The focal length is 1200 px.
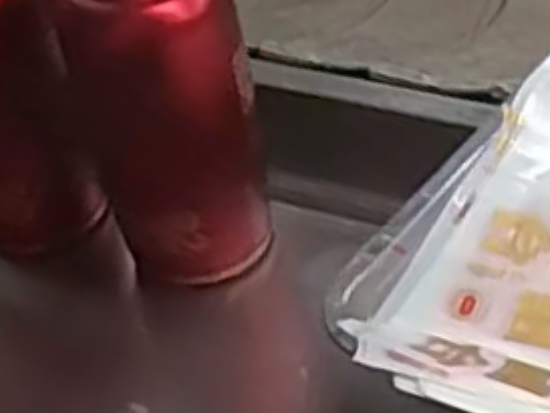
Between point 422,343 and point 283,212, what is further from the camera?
point 283,212

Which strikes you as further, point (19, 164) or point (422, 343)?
point (19, 164)

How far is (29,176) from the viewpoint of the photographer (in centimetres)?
66.5

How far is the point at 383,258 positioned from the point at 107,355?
0.554 feet

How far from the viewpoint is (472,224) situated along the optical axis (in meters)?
0.547

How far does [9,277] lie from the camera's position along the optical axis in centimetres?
71.0

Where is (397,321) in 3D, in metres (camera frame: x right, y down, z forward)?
(0.052, 0.048, 0.502)

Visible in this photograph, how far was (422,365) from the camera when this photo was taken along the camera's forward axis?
0.456m

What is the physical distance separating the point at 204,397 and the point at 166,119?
147 millimetres

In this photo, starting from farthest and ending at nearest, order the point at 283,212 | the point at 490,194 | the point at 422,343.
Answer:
the point at 283,212 > the point at 490,194 > the point at 422,343

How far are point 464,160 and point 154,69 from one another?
15.5 cm

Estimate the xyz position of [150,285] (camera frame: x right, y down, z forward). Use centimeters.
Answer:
(-6.4, 4.1, 62.9)

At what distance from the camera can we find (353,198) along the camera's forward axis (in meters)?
0.651

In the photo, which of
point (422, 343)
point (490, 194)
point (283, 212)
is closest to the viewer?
point (422, 343)

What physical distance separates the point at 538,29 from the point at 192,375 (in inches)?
11.71

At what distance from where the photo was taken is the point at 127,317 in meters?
0.624

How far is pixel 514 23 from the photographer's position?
72.7cm

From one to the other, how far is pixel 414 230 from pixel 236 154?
10.2 cm

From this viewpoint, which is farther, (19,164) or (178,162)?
(19,164)

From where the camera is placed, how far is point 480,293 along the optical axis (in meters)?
0.513

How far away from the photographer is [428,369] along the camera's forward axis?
0.452 metres

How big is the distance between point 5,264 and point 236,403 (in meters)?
0.176

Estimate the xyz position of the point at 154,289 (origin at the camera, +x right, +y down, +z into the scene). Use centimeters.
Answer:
(-6.2, 4.3, 63.0)
